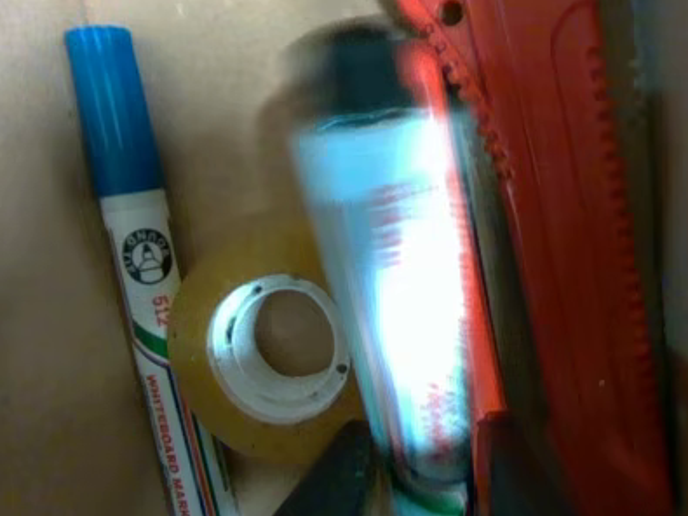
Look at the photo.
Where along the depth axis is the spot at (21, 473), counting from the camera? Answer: About 0.126 m.
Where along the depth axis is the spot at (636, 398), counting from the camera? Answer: About 0.121 m.
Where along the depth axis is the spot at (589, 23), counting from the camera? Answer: About 0.106 m.
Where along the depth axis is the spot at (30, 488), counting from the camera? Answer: About 0.127 m.
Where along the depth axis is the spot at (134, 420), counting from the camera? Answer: About 0.158 m.
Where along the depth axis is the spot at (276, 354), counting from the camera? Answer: About 0.144 m.
